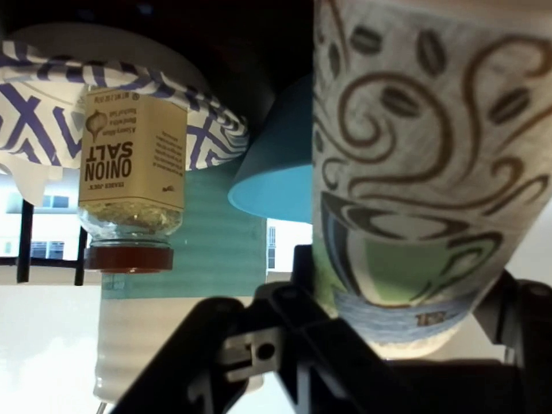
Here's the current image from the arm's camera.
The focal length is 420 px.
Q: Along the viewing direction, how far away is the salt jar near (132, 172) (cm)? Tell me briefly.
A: Around 21.8 cm.
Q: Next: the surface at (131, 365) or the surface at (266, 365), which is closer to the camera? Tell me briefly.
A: The surface at (266, 365) is closest.
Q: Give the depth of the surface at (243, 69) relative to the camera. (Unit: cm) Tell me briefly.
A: Estimated at 23.7 cm.
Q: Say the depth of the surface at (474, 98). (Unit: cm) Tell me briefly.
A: 6.7 cm or so.
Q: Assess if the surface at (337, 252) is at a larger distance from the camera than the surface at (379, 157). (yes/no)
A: yes
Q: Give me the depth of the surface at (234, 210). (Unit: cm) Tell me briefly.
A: About 30.7 cm.
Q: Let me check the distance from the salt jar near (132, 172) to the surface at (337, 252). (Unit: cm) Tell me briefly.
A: approx 14.3 cm
